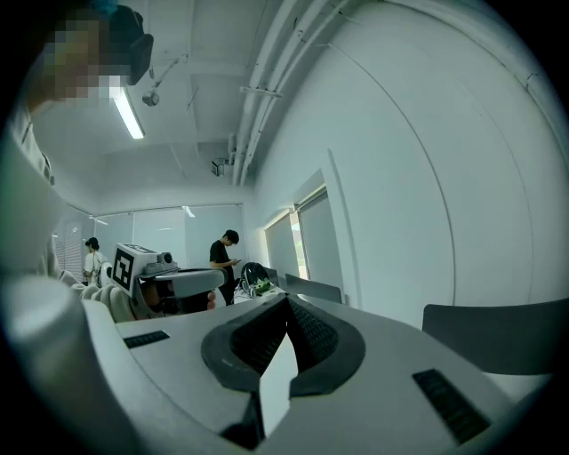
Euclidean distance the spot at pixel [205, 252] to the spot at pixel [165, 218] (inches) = 39.1
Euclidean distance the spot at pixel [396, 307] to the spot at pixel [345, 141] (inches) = 35.2
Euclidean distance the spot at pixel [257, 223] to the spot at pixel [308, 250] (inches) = 60.9
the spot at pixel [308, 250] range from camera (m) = 1.405
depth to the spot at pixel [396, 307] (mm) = 456
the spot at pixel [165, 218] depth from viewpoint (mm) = 1893
